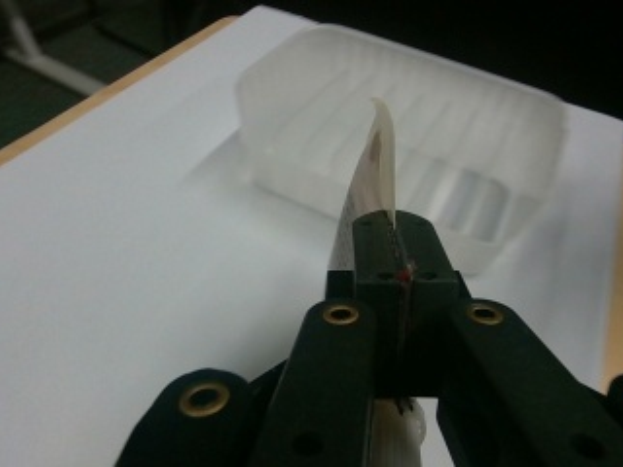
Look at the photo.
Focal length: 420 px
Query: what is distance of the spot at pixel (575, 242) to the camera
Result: 34.1 centimetres.
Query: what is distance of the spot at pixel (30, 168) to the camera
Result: 38.5 centimetres.
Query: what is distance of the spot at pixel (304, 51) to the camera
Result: 37.9 centimetres.
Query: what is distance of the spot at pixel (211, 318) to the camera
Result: 29.6 centimetres.
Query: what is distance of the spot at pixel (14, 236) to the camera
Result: 33.8 centimetres.
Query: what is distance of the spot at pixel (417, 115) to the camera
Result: 38.4 centimetres.
